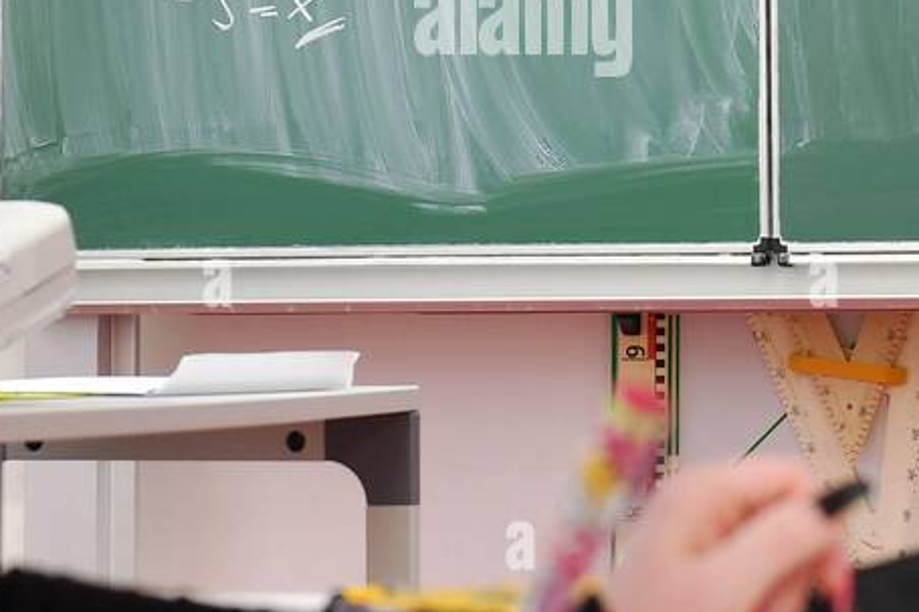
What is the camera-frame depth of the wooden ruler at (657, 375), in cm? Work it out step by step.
Opposite edges: (648, 312), (648, 491)
True size parallel to the image plane ≈ 25.4 cm
Size in the image = 491 - 312 = 179 px
Focal length ≈ 2260 px
Depth = focal length * true size / size in the image = 2260 * 25.4 / 179 = 320.7 cm
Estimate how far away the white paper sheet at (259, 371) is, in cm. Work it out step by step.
Opposite edges: (166, 376), (356, 371)
True size parallel to the image plane ≈ 17.5 cm
Size in the image = sqrt((356 - 166)^2 + (376 - 371)^2) = 190 px
Depth = focal length * true size / size in the image = 2260 * 17.5 / 190 = 208.2 cm
